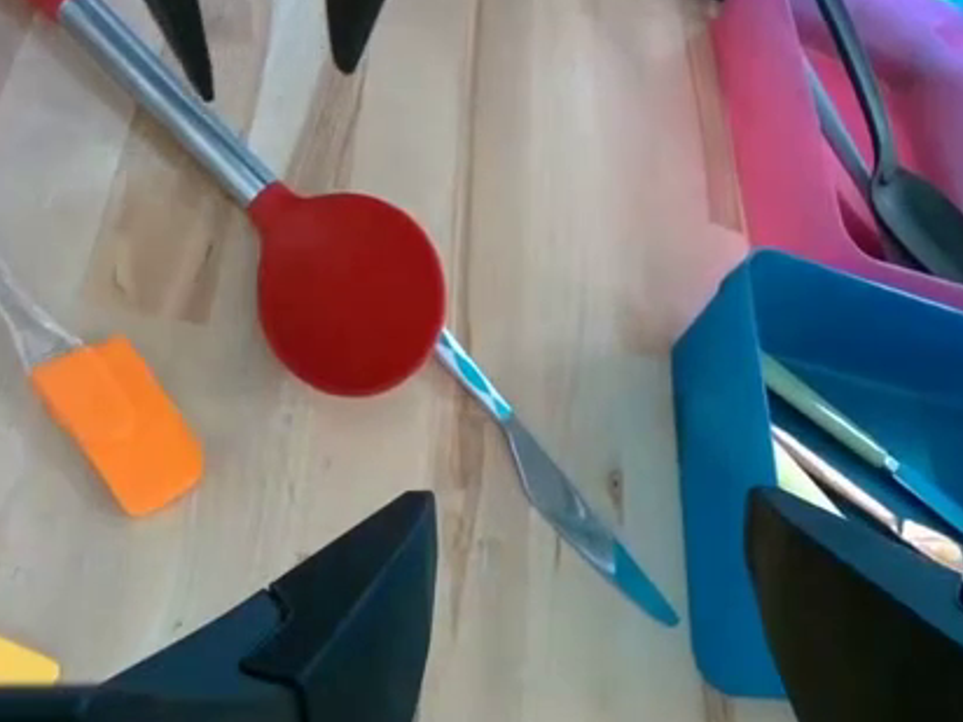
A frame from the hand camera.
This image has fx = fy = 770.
1. Tell me the along-axis distance from the gripper's tips to the red spoon. Reply in plain English.
Around 0.181 m forward.
2. Determine whether the thin blue knife at column 555, row 498 is within 0.29 m of the end-effector fingertips.
yes
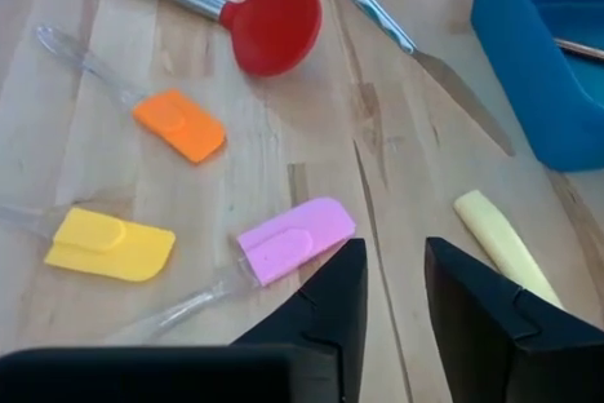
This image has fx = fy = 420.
3. Tell me the along-axis distance from the gripper's tips to the knife at column 435, row 62. Reply in plain English.
Around 0.236 m forward.
